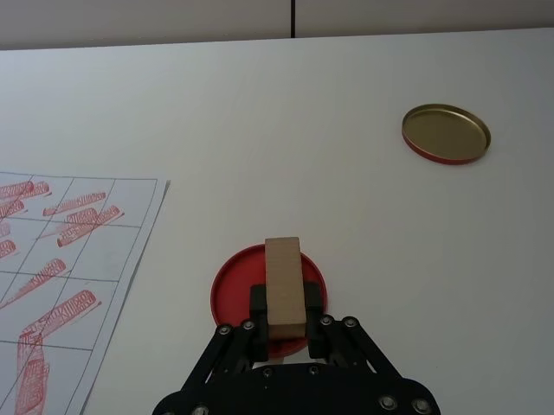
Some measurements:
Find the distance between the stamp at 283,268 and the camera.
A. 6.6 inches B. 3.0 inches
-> A
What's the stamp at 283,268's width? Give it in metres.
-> 0.018 metres
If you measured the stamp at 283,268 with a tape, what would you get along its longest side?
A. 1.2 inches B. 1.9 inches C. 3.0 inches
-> B
